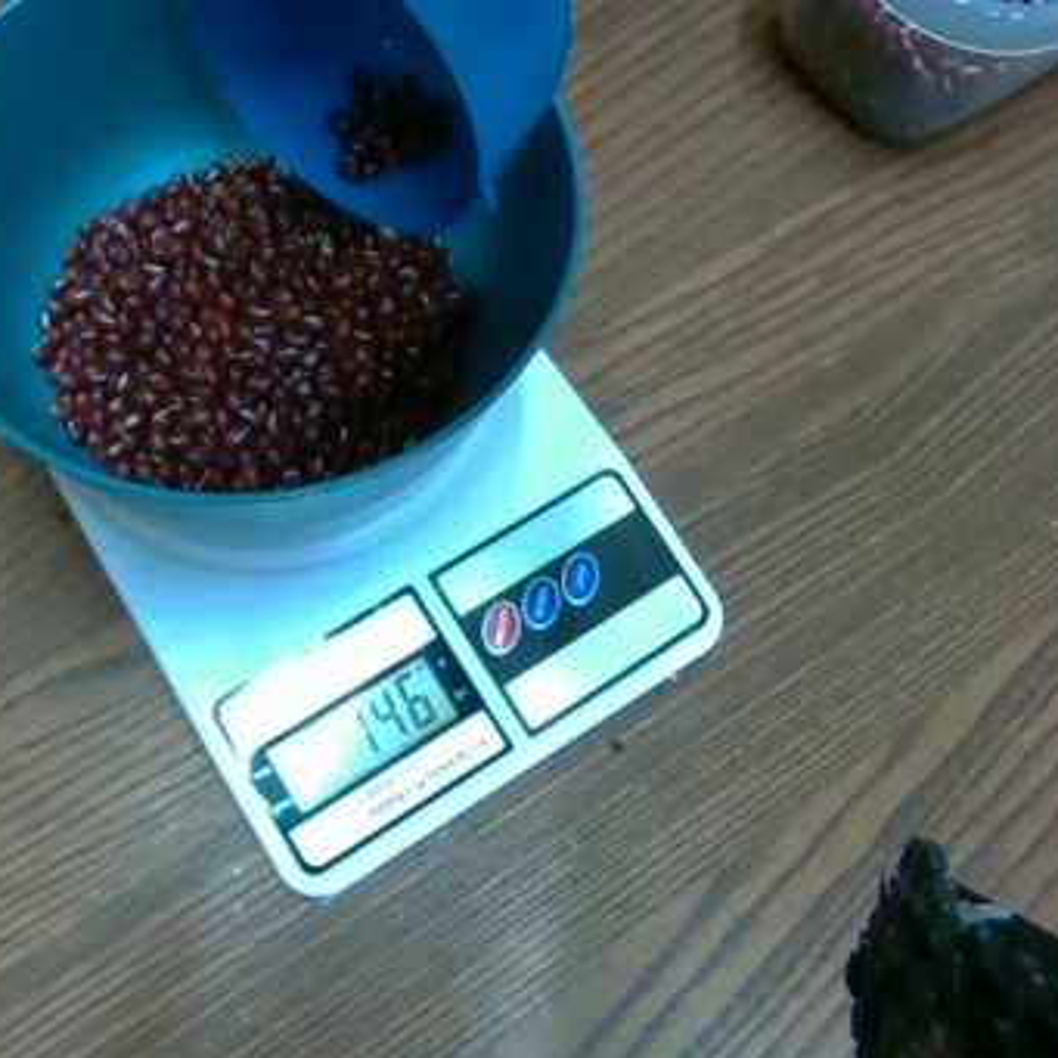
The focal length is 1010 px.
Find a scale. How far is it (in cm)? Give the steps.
Pixel: (392, 653)
Edge pixels: (177, 696), (610, 440)
Apparent span = sqrt((610 - 177)^2 + (696 - 440)^2) = 503 px
True span: about 15.2 cm
Depth = focal length * true span / apparent span = 1010 * 15.2 / 503 = 30.5 cm
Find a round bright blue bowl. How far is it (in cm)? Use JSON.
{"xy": [76, 110], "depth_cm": 28.6}
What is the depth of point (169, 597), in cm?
29.6
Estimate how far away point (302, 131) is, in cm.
29.1
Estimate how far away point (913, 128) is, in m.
0.364
